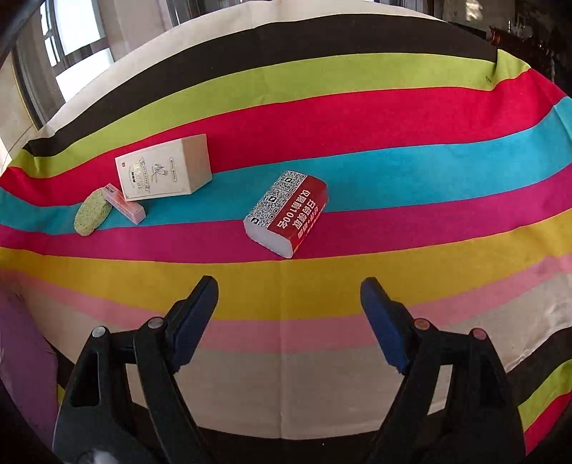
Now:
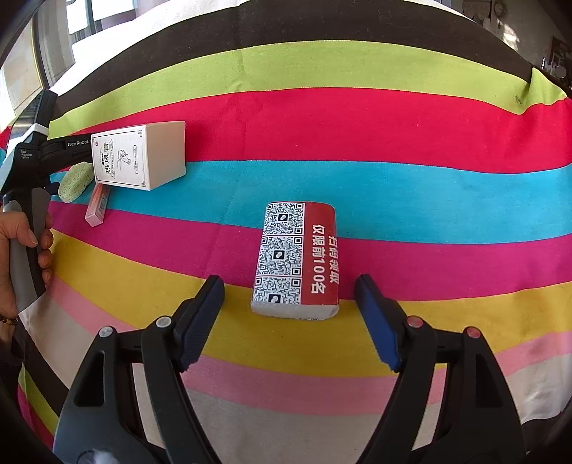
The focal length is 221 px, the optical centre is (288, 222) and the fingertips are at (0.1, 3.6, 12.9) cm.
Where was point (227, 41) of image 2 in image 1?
[248, 60]
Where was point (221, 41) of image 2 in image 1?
[243, 60]
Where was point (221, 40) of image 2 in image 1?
[242, 59]
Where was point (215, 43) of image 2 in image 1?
[236, 63]
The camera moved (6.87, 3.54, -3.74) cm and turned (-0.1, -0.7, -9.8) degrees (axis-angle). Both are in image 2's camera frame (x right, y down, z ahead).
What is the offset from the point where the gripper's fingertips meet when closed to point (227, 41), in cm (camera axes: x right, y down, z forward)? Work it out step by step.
Match in image 1: (248, 60)
Lens distortion: too large to triangulate
Estimated depth ≈ 17.8 cm
Right of the camera ≈ -6.9 cm
Down from the camera ≈ -20.4 cm
From the fingertips = (right, down, depth) − fingertips = (-6.9, -20.4, 17.8) − (0.1, 3.6, 12.9) = (-7.0, -24.0, 4.9) cm
Is that point where the fingertips would close? no
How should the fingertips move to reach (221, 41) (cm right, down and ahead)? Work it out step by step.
Match in image 1: (243, 60)
Lens distortion: too large to triangulate
Estimated depth ≈ 17.7 cm
Right of the camera ≈ -7.6 cm
Down from the camera ≈ -20.5 cm
From the fingertips = (right, down, depth) − fingertips = (-7.6, -20.5, 17.7) − (0.1, 3.6, 12.9) = (-7.7, -24.1, 4.8) cm
Is that point where the fingertips would close? no
